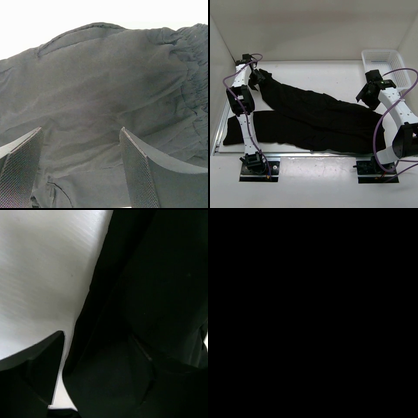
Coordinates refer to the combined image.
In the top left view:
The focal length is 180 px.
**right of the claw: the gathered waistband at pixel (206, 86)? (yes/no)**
Yes

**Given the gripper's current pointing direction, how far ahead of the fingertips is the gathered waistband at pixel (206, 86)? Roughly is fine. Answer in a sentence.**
The approach depth from the fingertips to the gathered waistband at pixel (206, 86) is about 3 in.

